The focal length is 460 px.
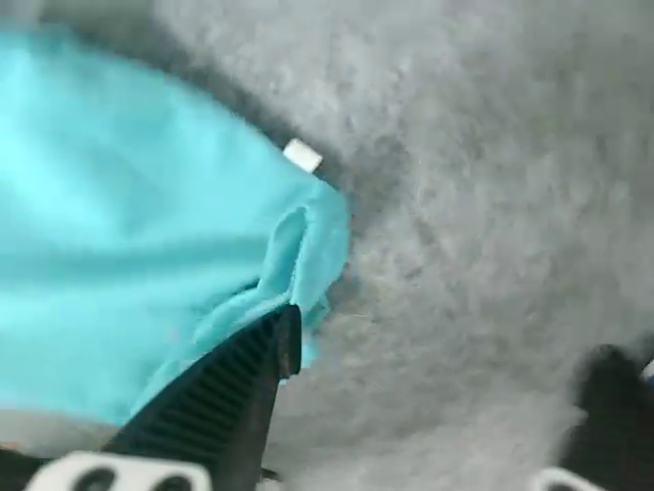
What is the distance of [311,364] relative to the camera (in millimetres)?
236

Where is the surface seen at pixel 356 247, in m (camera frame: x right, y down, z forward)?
(0.009, 0.000, 0.207)

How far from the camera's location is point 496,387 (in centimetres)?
24.4

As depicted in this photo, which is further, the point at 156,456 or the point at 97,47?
the point at 97,47

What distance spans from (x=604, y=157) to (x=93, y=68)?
0.646 feet

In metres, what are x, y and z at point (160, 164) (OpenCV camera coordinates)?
(-0.067, -0.031, 0.175)

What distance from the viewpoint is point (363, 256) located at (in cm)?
20.9

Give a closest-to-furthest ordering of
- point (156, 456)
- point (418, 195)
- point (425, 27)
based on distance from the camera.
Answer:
point (156, 456)
point (425, 27)
point (418, 195)

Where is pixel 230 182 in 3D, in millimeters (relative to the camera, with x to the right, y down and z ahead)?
(-40, -24, 175)

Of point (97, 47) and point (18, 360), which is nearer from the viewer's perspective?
point (97, 47)

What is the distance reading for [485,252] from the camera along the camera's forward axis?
0.679 feet

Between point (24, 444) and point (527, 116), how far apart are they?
1.062 feet

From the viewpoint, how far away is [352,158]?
7.39 inches

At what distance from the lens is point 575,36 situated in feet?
0.544

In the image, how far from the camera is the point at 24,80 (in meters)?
0.161

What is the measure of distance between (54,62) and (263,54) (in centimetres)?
7.2

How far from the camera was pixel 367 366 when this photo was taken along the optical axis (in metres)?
0.239

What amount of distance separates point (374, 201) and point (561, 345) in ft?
0.402

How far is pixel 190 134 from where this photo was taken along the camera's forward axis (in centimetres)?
17.3

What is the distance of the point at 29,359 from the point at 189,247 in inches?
3.93

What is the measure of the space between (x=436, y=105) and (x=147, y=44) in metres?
0.110

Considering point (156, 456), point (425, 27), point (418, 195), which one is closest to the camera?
point (156, 456)
